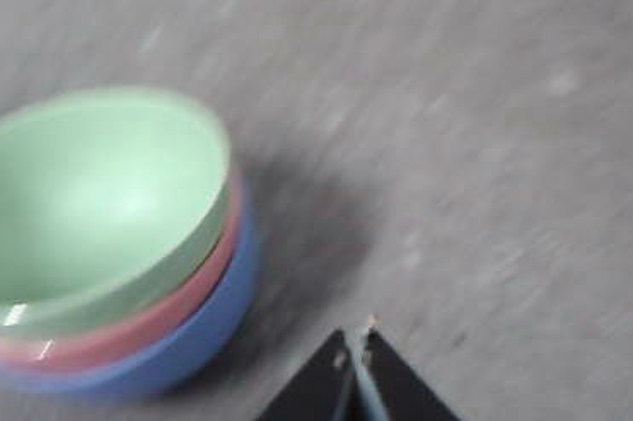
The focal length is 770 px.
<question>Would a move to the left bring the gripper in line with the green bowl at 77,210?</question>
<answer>Yep</answer>
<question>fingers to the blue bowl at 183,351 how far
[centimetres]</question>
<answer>22.5 centimetres</answer>
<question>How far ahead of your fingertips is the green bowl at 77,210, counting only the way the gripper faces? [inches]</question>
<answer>11.0 inches</answer>
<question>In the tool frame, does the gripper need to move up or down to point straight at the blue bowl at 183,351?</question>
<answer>Down</answer>
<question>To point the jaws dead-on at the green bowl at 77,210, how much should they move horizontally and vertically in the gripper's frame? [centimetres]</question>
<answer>15.2 centimetres to the left, then 8.6 centimetres down</answer>
